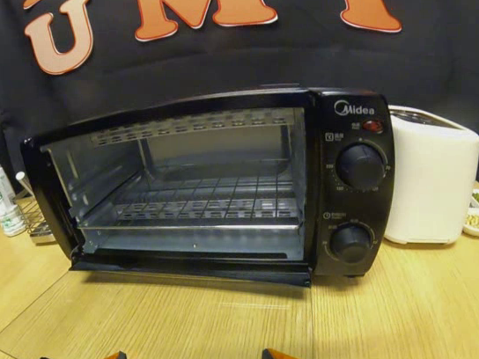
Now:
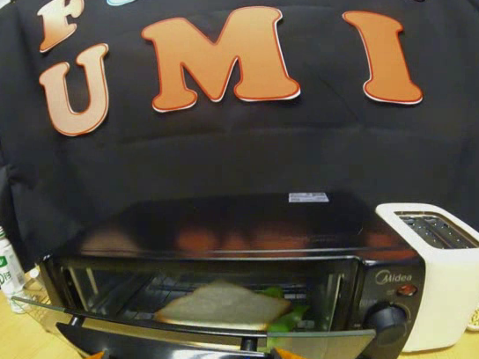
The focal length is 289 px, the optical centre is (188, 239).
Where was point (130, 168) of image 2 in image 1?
[117, 96]
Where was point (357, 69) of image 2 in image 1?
[333, 1]
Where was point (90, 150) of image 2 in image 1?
[77, 83]
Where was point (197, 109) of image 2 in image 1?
[179, 36]
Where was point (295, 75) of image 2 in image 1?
[271, 3]
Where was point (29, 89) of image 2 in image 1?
[15, 41]
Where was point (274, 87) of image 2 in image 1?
[251, 14]
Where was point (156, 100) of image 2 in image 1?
[138, 32]
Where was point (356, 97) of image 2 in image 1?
[334, 23]
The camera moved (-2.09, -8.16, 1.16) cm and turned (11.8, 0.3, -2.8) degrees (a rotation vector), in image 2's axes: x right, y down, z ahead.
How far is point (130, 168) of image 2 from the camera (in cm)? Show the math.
Match in image 1: (117, 96)
Lens distortion: too large to triangulate
Depth ≈ 69.0 cm
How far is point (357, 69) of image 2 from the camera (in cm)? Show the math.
Match in image 1: (333, 1)
Lens distortion: too large to triangulate
Depth ≈ 41.9 cm
